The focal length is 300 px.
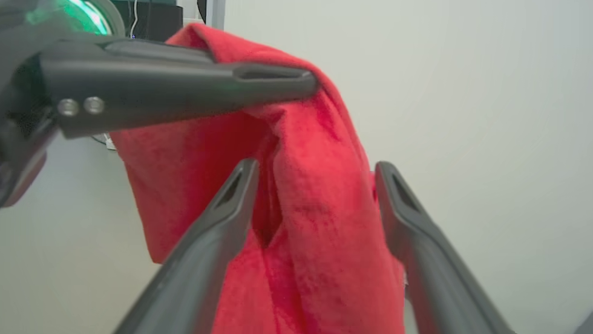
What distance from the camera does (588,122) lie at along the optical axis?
0.409 meters

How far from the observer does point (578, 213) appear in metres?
0.456

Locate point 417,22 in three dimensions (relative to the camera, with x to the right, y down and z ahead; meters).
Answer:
(0.212, -0.254, 0.495)

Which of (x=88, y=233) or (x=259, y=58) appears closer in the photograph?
(x=259, y=58)

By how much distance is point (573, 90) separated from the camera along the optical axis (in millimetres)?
406

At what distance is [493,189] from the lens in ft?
1.701

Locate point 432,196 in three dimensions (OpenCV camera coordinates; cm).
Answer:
(27.5, 5.9, 58.5)

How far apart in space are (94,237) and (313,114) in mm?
871

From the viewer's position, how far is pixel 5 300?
0.601 m

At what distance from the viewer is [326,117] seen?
0.098 meters

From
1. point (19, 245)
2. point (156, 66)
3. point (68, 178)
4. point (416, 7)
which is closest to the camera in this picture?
point (156, 66)

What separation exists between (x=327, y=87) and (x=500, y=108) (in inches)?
19.96

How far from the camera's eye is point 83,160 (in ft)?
3.489

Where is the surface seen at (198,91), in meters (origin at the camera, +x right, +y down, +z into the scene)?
(-0.026, -0.021, 0.081)

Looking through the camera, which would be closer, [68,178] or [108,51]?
[108,51]

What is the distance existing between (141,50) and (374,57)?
0.541 metres

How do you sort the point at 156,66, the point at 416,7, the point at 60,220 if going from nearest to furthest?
the point at 156,66
the point at 416,7
the point at 60,220

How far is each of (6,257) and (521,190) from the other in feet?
3.537

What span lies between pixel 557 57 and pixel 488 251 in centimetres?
37.0

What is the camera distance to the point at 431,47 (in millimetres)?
495

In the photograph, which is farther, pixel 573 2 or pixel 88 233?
pixel 88 233

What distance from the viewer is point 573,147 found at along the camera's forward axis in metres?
0.430

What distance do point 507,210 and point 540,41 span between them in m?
0.294
